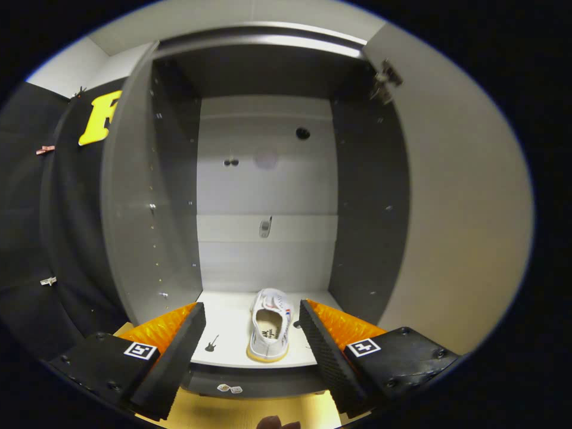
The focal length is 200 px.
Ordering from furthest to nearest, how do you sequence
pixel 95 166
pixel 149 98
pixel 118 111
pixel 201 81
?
pixel 95 166
pixel 201 81
pixel 149 98
pixel 118 111

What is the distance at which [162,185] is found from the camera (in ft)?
0.89

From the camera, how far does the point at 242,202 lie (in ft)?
1.52

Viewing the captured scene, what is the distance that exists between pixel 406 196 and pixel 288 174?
30.4cm

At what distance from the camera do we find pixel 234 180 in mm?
458

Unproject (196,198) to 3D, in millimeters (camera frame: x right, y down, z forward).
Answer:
(-217, -48, 441)

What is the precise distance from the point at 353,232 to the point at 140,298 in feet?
1.34

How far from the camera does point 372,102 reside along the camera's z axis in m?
0.27

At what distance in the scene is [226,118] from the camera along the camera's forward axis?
0.44m

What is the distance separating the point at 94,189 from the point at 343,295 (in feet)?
3.04

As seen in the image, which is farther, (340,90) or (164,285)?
(340,90)

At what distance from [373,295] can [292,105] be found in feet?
1.79

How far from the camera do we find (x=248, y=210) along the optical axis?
0.47 metres

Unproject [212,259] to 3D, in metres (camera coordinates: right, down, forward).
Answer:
(-0.185, 0.132, 0.459)

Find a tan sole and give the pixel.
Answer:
[271,326]

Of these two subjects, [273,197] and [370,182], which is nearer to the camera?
[370,182]

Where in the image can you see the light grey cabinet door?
(457, 208)

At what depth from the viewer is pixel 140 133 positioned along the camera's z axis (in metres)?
0.19

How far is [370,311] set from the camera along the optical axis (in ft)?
0.93

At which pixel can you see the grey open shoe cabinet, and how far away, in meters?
[153,196], 0.242 meters
